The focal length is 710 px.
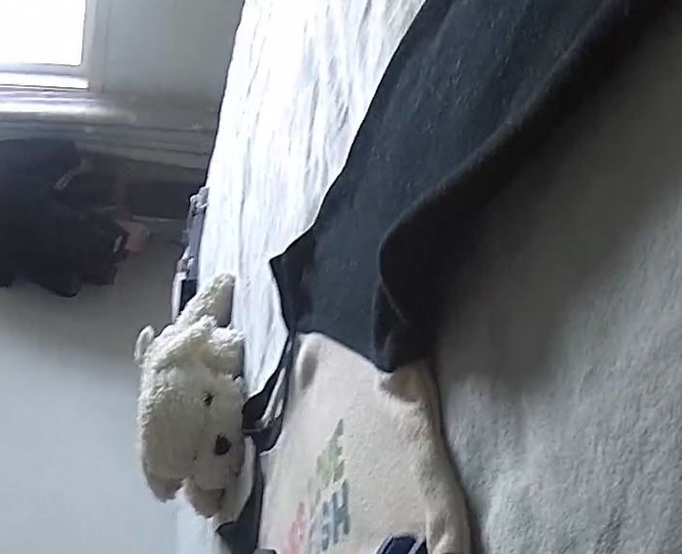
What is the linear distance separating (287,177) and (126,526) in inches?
75.07

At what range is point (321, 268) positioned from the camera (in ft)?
1.323

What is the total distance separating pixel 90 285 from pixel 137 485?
912 mm

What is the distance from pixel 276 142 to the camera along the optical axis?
27.25 inches

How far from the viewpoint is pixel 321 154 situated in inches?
18.71

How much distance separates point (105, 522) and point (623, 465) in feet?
7.555

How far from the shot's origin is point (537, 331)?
178 millimetres

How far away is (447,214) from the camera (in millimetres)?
201

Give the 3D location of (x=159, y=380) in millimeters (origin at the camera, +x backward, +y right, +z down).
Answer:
(-669, -175, 97)

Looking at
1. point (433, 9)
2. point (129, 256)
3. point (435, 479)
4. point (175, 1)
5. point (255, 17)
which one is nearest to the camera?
point (435, 479)

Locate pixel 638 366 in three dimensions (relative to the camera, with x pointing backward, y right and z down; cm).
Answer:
(-13.6, 6.0, 1.7)

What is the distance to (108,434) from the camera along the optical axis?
7.788ft

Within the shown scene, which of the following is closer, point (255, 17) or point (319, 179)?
point (319, 179)

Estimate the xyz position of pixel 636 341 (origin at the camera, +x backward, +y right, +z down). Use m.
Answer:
(-0.137, 0.060, 0.012)

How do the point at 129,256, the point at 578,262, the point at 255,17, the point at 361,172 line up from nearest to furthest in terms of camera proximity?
the point at 578,262 < the point at 361,172 < the point at 255,17 < the point at 129,256

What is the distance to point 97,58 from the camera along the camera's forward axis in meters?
2.562

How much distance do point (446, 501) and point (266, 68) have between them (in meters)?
0.739

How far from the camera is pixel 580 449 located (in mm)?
150

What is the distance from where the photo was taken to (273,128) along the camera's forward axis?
72.5 centimetres

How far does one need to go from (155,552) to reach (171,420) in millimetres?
1702

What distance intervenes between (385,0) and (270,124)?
40.5 centimetres

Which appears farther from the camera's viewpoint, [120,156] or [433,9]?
[120,156]

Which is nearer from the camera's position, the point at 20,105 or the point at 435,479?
the point at 435,479
